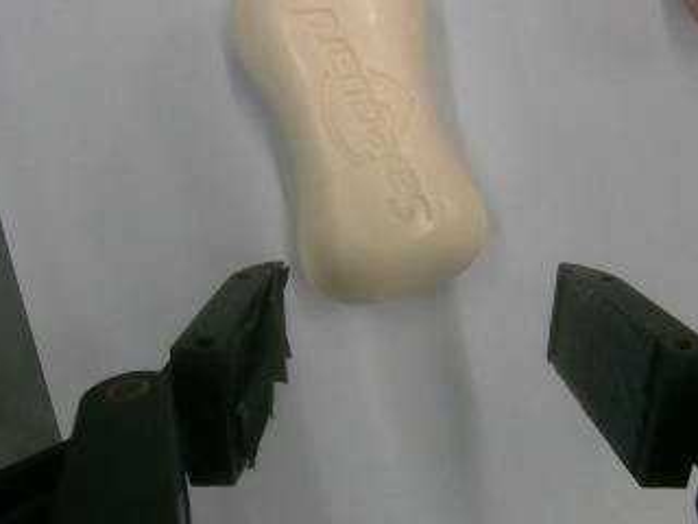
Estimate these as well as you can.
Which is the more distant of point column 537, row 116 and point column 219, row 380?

point column 537, row 116

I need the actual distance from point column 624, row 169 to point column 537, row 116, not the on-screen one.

about 35 mm

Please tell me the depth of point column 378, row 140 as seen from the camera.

about 127 mm

